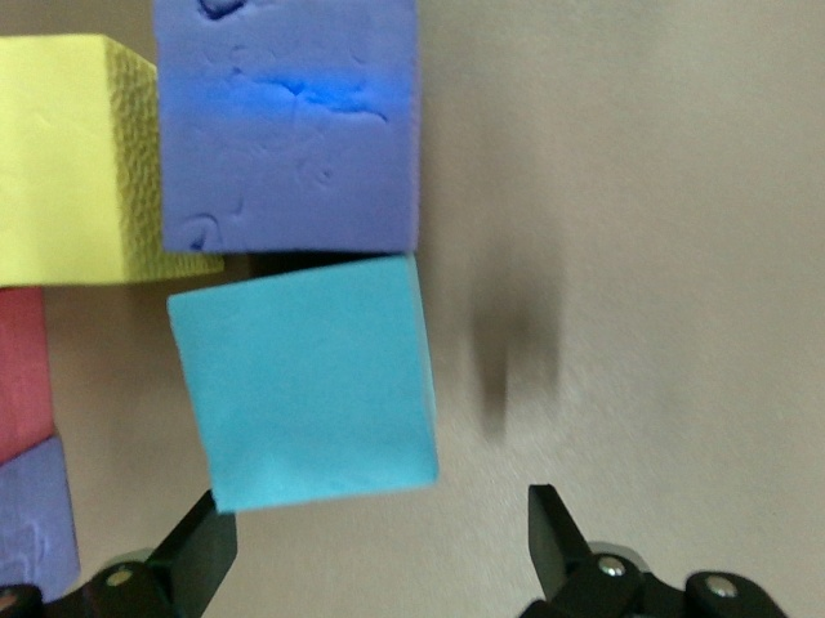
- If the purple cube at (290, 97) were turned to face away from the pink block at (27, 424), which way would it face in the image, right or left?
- Right
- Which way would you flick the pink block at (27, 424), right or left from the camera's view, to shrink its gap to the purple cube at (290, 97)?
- Right
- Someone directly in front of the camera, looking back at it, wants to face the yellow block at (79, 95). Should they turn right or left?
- Right
